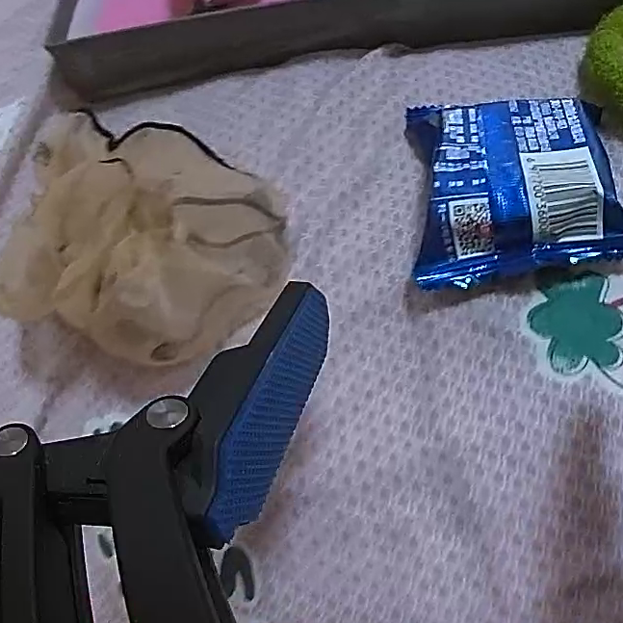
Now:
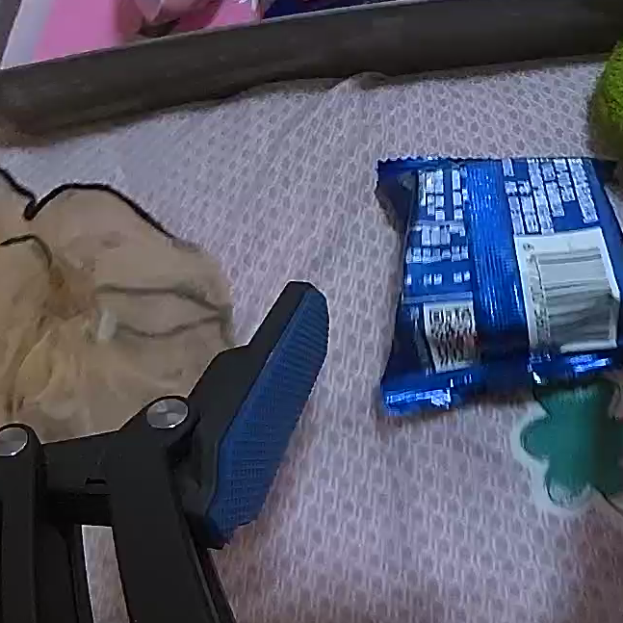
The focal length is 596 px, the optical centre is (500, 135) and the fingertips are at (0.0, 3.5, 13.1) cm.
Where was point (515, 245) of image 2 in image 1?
[521, 160]
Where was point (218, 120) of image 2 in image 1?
[267, 82]
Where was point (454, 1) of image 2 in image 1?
out of view
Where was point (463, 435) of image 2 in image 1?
[480, 318]
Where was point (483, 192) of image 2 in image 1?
[494, 123]
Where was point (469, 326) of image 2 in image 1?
[485, 217]
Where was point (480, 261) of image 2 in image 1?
[493, 170]
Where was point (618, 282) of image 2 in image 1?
[603, 185]
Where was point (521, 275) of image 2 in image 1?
[526, 180]
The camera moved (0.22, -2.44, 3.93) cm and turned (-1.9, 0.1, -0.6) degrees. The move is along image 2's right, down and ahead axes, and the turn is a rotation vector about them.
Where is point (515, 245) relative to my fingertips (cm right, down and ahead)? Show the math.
Match in image 1: (521, 160)
Lens distortion: small
Without the rotation = (521, 160) rotated by (1.9, -0.1, 0.6) degrees = (520, 140)
Shift in y = 140 - 245 = -105 px
Pixels from centre = 140 - 135 = 5 px
Depth = (focal length * move down - pixels from centre * move ahead) / shift = (596 * (-2.44) - 5 * 3.93) / (-105) = (-1454.24 - 19.65) / (-105) = -1473.89 / (-105) = 14.0 cm
Right of the camera = (x - centre x) * depth / focal length = (515 - 500) * 14.0 / 596 = 0.4 cm
Down from the camera = (y - centre y) * depth / focal length = (245 - 135) * 14.0 / 596 = 2.6 cm
Offset = (right, down, depth) - fingertips = (0.4, 2.6, 14.0) - (0.0, 3.5, 13.1) = (0.4, -0.9, 0.9) cm
Would closing now pinch that exact spot? maybe
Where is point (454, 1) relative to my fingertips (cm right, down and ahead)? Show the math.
Match in image 1: out of view, so can't triangulate
Estimated depth ≈ 17.9 cm
Right of the camera = (x - centre x) * depth / focal length = (454 - 500) * 17.9 / 596 = -1.4 cm
Down from the camera = (y - centre y) * depth / focal length = (1 - 135) * 17.9 / 596 = -4.0 cm
Offset = (right, down, depth) - fingertips = (-1.4, -4.0, 17.9) - (0.0, 3.5, 13.1) = (-1.4, -7.5, 4.8) cm
Would closing now pinch that exact spot? no
